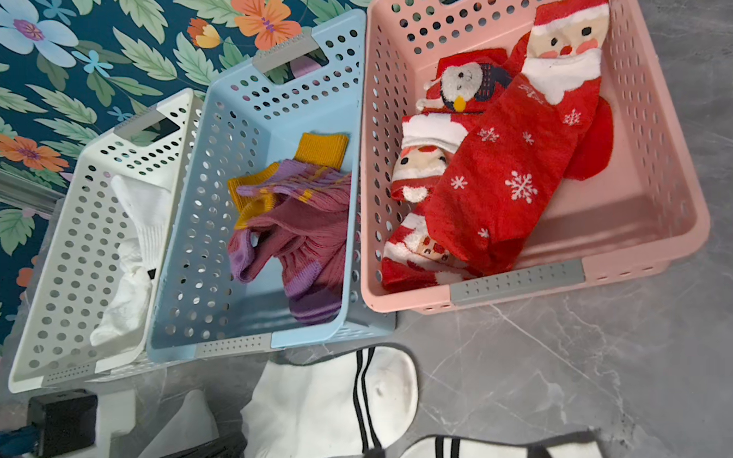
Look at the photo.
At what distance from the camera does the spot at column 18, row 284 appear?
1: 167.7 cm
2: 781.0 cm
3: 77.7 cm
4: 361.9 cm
3
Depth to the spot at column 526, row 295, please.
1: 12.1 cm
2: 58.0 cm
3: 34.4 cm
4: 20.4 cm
4
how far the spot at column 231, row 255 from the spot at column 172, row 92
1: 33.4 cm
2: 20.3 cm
1
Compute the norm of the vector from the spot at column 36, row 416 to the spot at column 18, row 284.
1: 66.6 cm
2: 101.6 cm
1
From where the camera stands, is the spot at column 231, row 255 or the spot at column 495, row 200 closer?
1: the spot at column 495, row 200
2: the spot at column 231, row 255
1
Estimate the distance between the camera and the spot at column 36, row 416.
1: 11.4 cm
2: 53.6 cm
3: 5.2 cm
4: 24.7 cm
4
